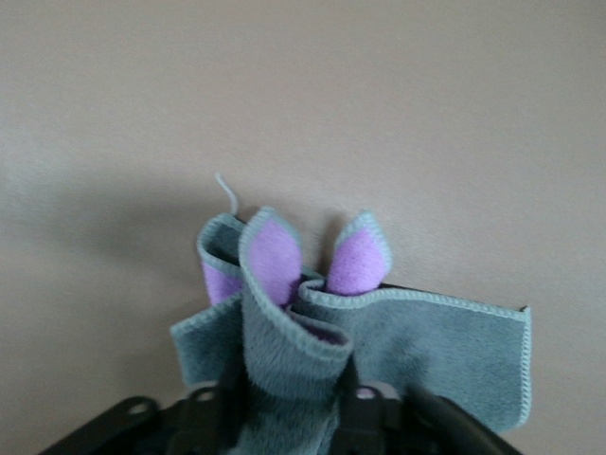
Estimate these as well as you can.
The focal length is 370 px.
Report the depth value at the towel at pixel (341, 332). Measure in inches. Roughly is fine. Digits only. 5
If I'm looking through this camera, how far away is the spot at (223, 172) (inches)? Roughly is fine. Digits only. 7
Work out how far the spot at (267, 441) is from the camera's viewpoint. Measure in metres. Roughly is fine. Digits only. 0.13
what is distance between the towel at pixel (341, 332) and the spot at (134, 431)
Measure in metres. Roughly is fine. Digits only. 0.07
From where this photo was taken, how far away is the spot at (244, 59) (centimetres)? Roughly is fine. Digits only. 18
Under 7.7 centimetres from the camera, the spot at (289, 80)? No.
